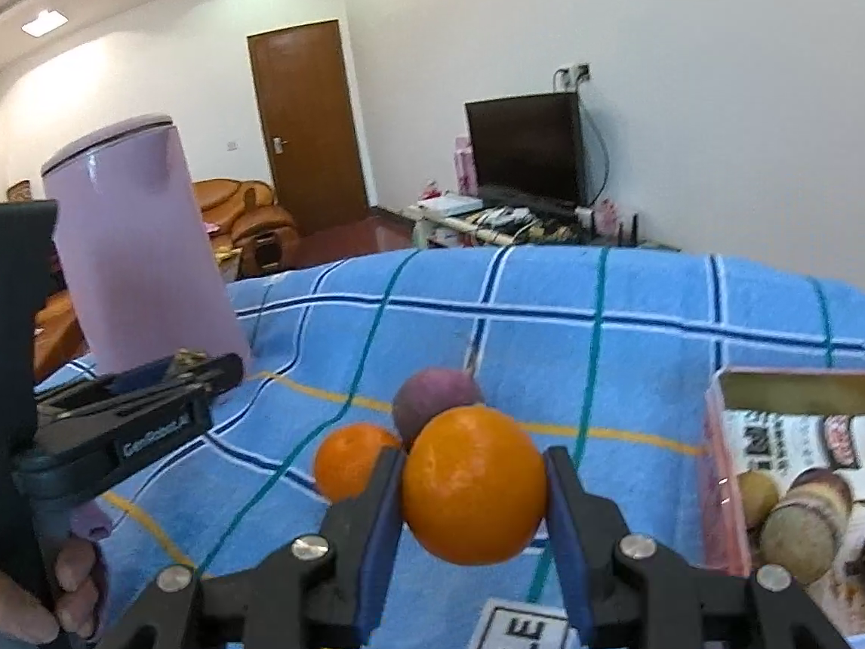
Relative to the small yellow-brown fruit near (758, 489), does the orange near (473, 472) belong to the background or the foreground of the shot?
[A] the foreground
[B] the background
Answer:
A
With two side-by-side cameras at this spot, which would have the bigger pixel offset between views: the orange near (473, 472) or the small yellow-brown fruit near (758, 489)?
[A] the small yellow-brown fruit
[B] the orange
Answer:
B
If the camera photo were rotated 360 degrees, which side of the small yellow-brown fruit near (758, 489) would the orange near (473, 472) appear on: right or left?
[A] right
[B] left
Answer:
B
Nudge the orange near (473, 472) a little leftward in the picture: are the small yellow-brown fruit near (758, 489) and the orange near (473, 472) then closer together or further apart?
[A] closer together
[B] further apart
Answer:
B
